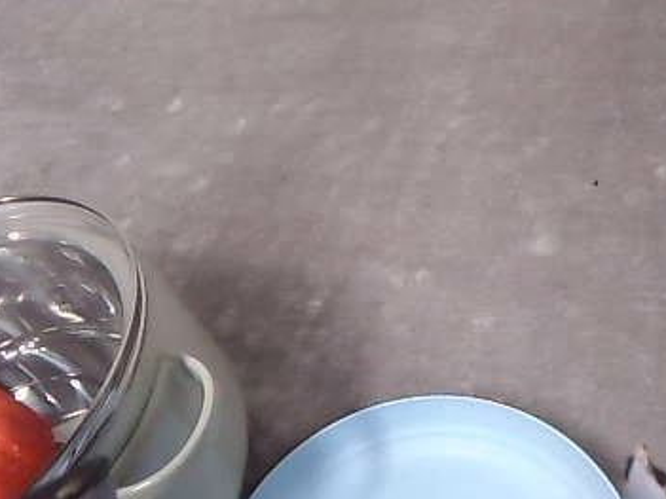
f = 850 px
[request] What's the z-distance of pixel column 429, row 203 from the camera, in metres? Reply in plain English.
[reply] In camera coordinates, pixel column 429, row 203 has a depth of 0.561 metres.
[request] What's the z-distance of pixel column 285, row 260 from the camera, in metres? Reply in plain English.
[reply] In camera coordinates, pixel column 285, row 260 has a depth of 0.568 metres.
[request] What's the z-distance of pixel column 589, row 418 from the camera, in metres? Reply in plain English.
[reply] In camera coordinates, pixel column 589, row 418 has a depth of 0.420 metres.
